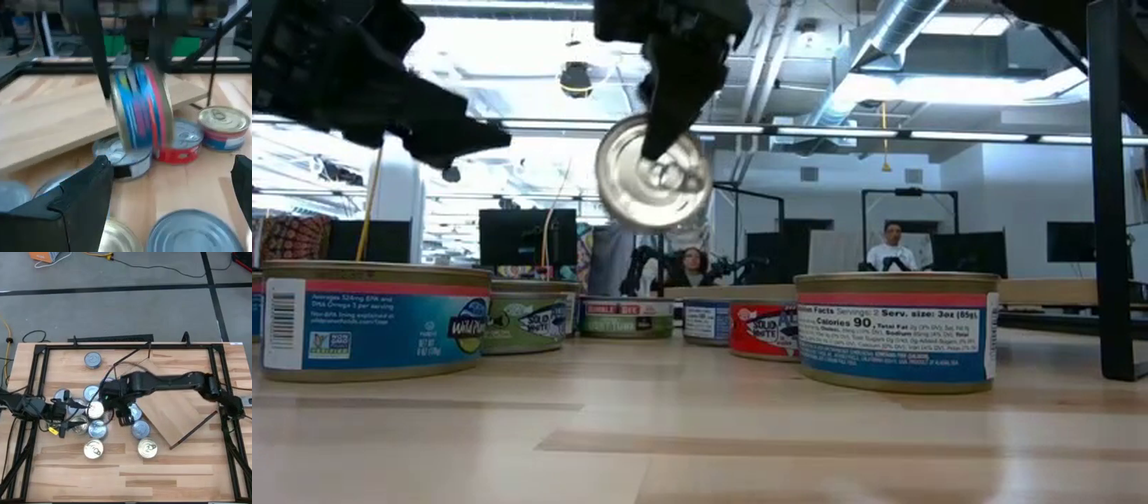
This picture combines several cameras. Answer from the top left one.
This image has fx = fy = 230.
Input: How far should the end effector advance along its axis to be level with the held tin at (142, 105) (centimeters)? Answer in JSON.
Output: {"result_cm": 8.0}
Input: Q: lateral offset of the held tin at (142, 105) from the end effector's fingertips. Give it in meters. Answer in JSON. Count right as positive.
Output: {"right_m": -0.017}
